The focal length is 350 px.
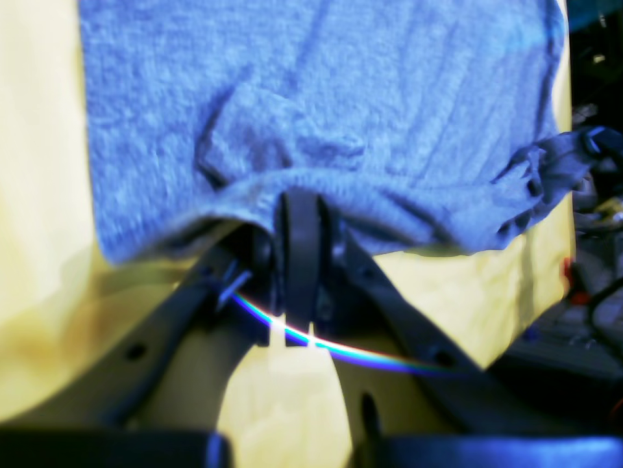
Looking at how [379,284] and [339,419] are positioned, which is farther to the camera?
[339,419]

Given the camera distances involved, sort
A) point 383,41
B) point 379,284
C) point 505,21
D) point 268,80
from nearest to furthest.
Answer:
point 379,284 → point 268,80 → point 383,41 → point 505,21

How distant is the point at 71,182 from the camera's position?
0.417 ft

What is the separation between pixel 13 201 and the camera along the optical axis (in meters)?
0.12

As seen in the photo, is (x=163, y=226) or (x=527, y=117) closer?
(x=163, y=226)

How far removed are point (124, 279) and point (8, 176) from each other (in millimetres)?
53

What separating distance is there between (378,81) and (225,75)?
11.7cm

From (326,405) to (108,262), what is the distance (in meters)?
0.16

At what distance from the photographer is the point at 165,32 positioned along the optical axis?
15.2 centimetres

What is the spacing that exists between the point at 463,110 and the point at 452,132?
0.101 feet

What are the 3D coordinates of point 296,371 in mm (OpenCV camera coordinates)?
(-9, 80, 204)

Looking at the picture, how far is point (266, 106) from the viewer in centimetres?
17.3

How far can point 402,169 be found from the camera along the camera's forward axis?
260mm

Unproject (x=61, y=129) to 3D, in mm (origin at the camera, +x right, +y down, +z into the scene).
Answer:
(-92, -38, 125)

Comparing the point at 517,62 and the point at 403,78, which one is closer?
the point at 403,78

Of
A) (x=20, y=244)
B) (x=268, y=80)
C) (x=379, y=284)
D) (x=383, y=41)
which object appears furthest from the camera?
(x=383, y=41)

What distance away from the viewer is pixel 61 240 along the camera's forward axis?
125 mm

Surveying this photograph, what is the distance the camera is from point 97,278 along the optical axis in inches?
5.24

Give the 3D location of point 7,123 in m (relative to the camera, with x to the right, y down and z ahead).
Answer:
(-0.103, -0.037, 0.114)

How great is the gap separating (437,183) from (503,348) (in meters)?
0.28

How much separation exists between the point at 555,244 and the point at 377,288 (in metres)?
0.64

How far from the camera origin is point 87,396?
51 mm

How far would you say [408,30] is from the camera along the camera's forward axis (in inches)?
10.91
